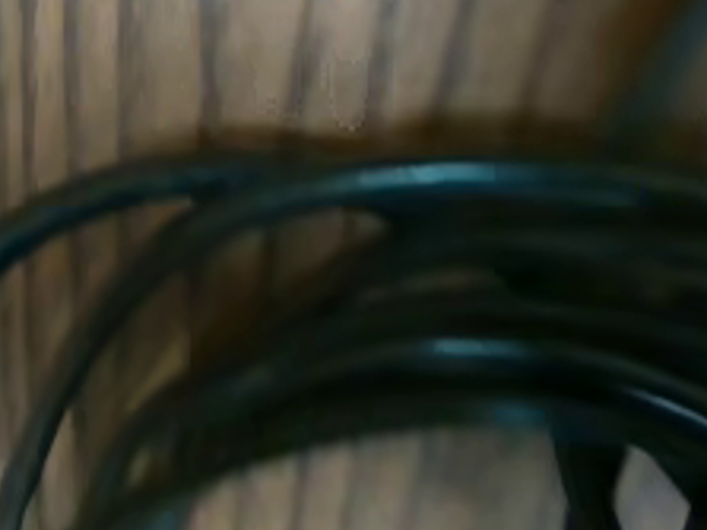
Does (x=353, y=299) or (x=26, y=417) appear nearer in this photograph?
(x=353, y=299)

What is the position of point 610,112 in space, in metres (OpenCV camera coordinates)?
(0.024, -0.015, 0.103)

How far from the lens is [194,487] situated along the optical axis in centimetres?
12.8

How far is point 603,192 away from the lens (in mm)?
101

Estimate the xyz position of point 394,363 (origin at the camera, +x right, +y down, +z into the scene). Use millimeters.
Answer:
(4, 10, 114)

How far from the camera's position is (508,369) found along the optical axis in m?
0.112

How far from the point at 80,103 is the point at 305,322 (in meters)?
0.036

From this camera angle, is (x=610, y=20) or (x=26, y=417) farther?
(x=26, y=417)

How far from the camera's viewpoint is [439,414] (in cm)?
11.4

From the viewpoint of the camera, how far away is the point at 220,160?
113 millimetres

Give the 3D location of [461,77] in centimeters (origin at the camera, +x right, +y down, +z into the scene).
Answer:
(1.0, -1.9, 10.4)

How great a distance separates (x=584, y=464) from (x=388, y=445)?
0.079 feet

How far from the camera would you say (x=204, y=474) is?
0.127m

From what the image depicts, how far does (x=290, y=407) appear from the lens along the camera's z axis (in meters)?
0.120

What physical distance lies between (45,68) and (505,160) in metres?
0.052

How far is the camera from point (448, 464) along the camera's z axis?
0.432ft

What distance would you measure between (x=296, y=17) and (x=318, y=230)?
0.080 ft

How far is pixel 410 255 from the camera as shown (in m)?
0.110
